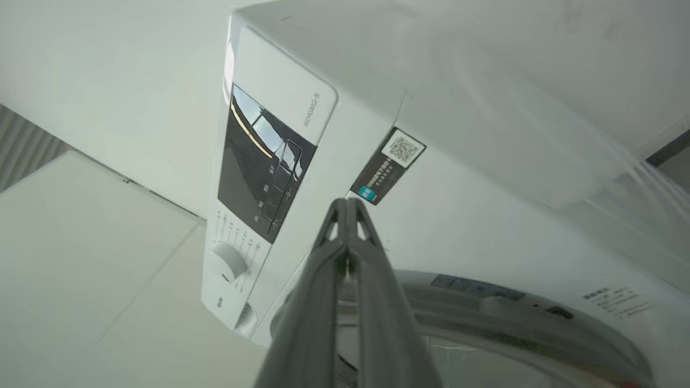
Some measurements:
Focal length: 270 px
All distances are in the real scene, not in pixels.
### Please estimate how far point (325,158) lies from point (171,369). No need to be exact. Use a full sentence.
The distance from point (325,158) to point (171,369) is 127 centimeters.

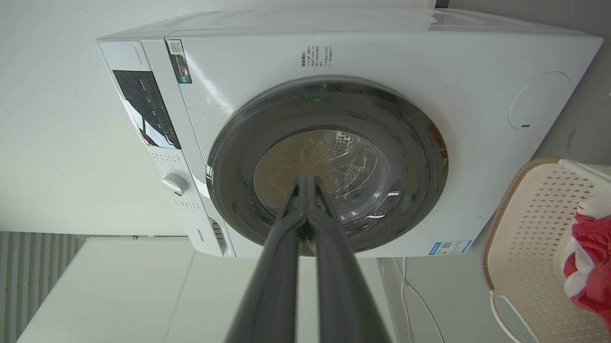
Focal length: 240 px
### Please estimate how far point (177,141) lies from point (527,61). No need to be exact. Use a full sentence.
The distance from point (177,141) to point (527,61) is 64 centimeters.

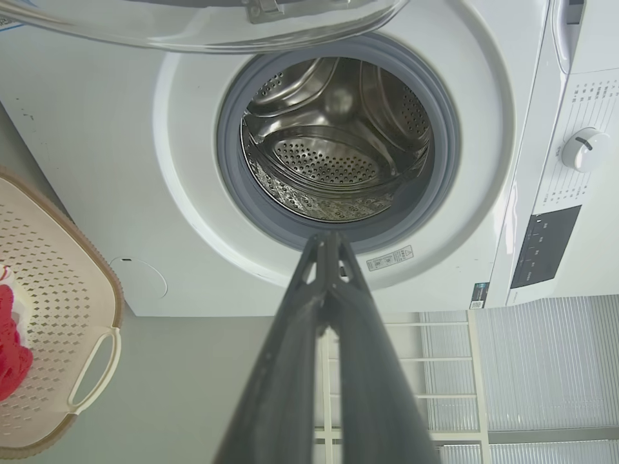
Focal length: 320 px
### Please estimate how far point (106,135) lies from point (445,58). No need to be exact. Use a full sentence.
The distance from point (106,135) to point (445,58) is 47 centimeters.

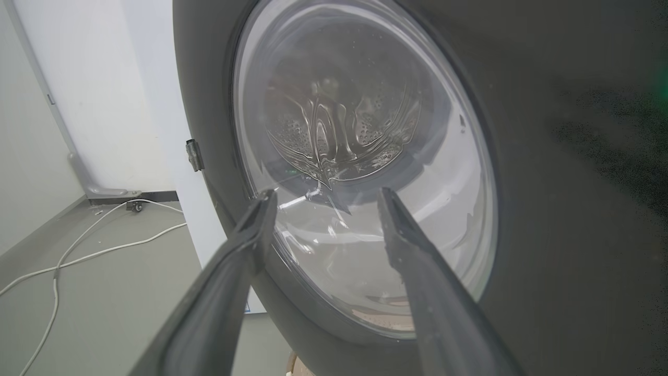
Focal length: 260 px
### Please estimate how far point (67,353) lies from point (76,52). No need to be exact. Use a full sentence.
The distance from point (67,353) to point (76,52) is 91 centimeters.

